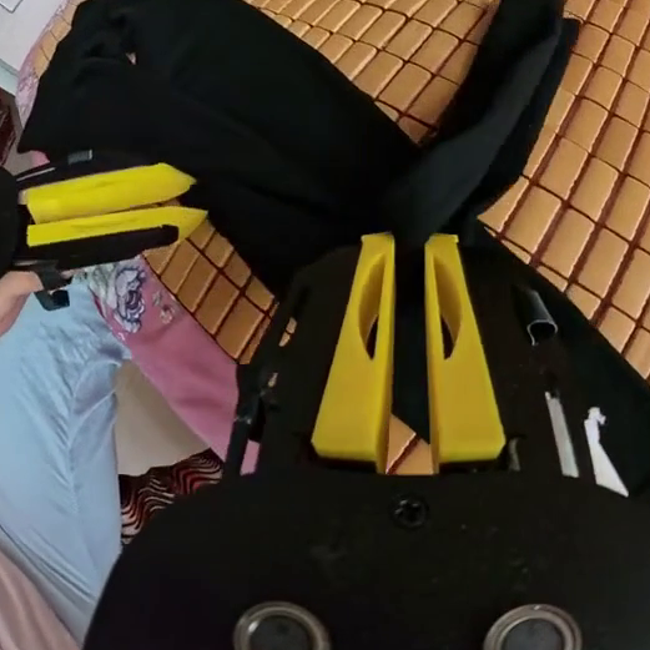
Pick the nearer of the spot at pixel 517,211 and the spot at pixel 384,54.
spot at pixel 517,211
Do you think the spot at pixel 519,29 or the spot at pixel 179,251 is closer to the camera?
spot at pixel 519,29
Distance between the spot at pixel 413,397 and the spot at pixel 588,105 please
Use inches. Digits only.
8.1
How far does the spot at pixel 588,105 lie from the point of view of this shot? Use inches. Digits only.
5.5
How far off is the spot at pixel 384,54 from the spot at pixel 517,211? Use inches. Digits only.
5.6
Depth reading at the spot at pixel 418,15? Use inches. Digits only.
6.9
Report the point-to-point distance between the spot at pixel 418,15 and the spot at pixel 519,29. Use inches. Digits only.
3.0
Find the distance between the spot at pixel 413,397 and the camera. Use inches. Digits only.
7.2
